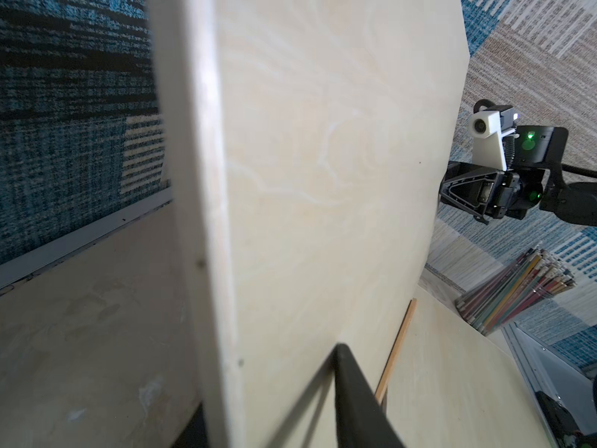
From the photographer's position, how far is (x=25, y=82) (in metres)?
0.175

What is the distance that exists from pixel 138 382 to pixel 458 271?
716 mm

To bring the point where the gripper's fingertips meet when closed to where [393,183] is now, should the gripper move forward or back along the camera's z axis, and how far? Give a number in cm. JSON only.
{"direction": "forward", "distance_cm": 2.1}

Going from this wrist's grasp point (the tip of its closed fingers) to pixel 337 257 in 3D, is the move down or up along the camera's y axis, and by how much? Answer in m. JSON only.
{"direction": "up", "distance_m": 0.039}

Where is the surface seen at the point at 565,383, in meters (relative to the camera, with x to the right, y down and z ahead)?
(0.593, 0.331, 0.579)

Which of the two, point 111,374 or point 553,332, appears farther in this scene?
point 553,332

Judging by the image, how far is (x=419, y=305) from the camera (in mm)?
488

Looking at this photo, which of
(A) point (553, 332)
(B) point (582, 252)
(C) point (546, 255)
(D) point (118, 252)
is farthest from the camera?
(A) point (553, 332)

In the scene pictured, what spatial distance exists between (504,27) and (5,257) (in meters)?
0.772

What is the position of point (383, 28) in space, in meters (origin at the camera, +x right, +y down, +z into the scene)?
(0.025, -0.054, 0.073)

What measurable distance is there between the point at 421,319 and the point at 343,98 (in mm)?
493

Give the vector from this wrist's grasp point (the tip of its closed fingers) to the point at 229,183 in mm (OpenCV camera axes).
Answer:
(-8, -54, -58)

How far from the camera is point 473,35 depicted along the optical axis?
468 mm

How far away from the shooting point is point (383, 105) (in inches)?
3.31

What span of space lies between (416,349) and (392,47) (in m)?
0.426

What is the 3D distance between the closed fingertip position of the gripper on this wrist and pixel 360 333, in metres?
0.037

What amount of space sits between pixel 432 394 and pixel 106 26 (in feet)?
1.730

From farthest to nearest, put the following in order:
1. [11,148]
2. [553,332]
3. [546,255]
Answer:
[553,332]
[546,255]
[11,148]

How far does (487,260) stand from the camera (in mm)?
632

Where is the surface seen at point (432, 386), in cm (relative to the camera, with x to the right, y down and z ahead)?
(18.8, 21.3, 36.2)

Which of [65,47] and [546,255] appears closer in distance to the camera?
[65,47]

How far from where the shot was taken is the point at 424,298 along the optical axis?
0.518 meters

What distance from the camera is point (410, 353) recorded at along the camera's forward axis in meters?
0.386

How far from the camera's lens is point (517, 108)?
19.43 inches

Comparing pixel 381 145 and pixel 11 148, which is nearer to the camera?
pixel 381 145

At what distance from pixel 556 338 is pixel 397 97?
89.3 cm

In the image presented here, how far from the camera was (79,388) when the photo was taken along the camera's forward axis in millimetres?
186
